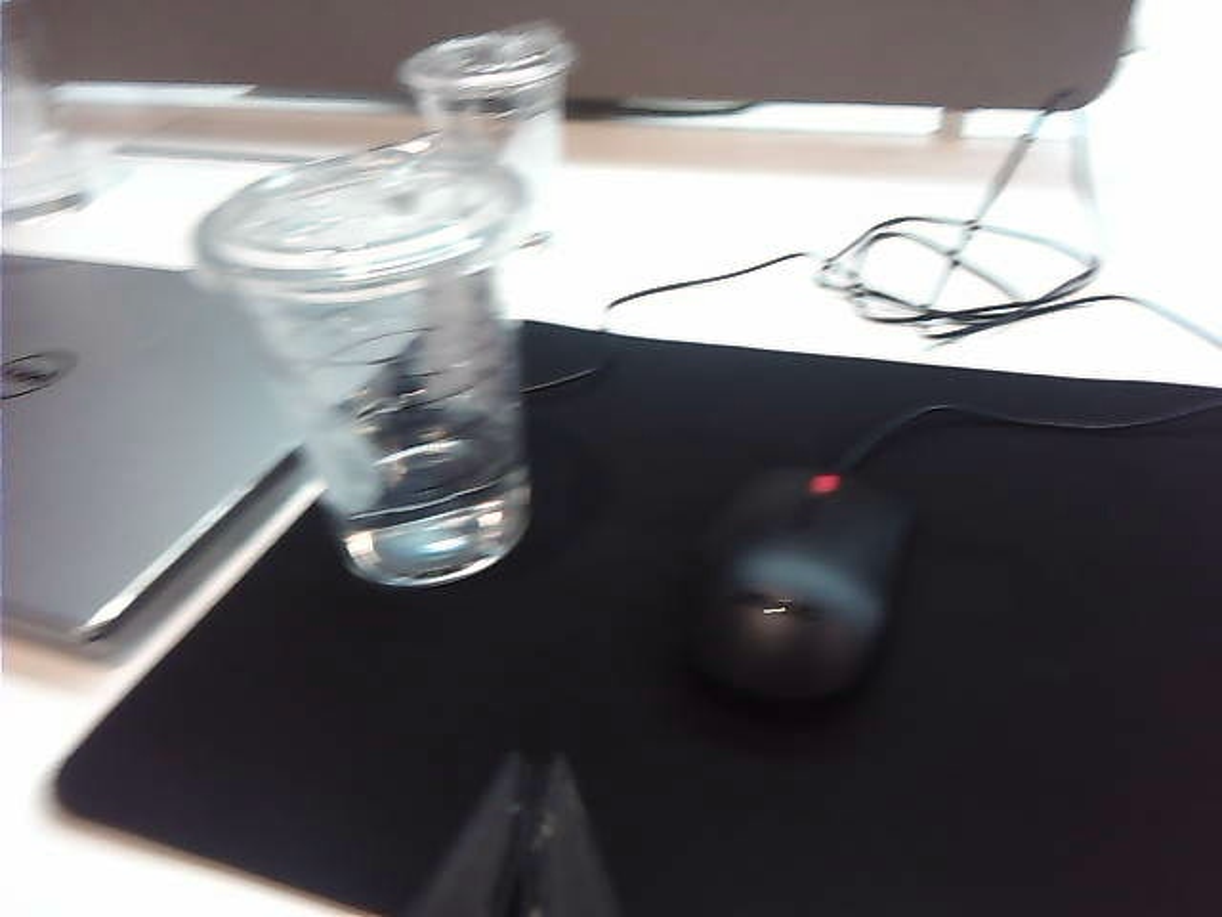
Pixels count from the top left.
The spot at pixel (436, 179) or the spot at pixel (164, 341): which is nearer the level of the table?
The spot at pixel (164, 341)
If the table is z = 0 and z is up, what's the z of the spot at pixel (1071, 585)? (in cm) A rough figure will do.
0 cm
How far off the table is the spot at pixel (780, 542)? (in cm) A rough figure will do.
3 cm
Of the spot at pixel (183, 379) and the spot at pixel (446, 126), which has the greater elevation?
The spot at pixel (446, 126)
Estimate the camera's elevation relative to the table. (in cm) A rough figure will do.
21 cm
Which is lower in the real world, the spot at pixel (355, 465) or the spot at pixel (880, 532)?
The spot at pixel (880, 532)
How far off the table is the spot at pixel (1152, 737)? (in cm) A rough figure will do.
0 cm
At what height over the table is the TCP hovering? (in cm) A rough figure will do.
13 cm
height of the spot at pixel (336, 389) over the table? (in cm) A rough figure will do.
9 cm
